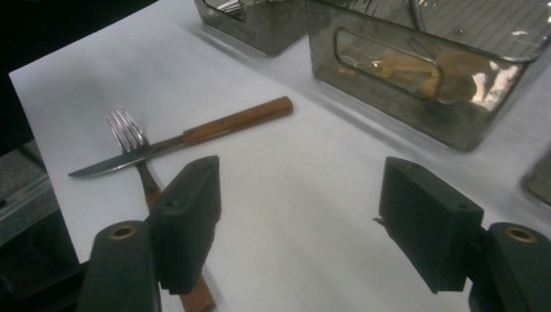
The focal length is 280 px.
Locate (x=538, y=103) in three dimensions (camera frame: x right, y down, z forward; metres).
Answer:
(0.197, -0.040, 0.210)

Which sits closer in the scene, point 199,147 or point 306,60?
point 199,147

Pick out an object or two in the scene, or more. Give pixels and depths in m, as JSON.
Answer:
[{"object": "fork", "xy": [131, 138], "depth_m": 0.261}, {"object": "wooden-handled knife", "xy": [196, 137], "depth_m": 0.241}]

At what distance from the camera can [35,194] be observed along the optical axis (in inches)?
41.89

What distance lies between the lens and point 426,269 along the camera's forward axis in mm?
77

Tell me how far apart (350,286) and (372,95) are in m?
0.14

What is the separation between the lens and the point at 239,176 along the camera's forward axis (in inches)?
8.61

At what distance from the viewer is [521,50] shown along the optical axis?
24.3cm

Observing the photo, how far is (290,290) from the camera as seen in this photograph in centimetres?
16.4

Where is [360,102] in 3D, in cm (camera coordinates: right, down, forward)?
(7.4, -4.6, 24.3)

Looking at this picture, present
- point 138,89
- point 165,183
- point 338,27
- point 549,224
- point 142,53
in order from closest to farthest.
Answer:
point 549,224, point 338,27, point 165,183, point 138,89, point 142,53

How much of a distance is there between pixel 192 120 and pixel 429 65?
19.8 centimetres

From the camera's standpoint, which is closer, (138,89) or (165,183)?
(165,183)

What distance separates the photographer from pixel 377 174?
19.9 centimetres

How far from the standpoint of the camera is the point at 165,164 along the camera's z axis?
23.9 cm

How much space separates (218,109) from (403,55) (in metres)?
0.16

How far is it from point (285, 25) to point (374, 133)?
5.90 inches

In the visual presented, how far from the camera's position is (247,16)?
28.2 centimetres
